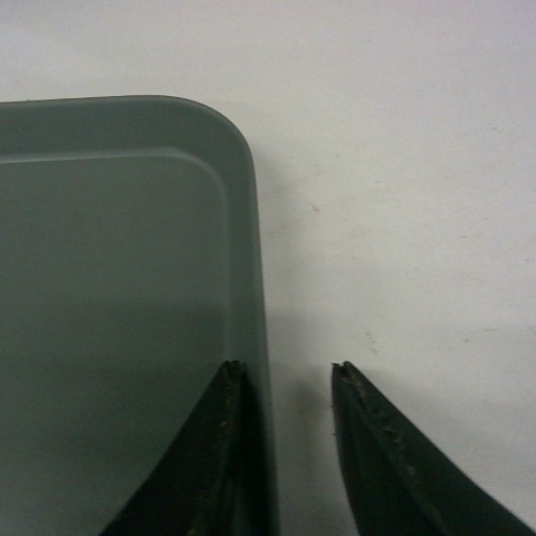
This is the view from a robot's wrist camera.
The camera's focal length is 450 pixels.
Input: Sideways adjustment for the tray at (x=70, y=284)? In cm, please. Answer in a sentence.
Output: To be in line with the tray at (x=70, y=284), the fingertips should slide 5.6cm left.
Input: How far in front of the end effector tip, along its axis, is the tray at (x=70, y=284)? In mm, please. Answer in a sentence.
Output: The tray at (x=70, y=284) lies ahead of the gripper tips, along the gripper axis, by 25mm.
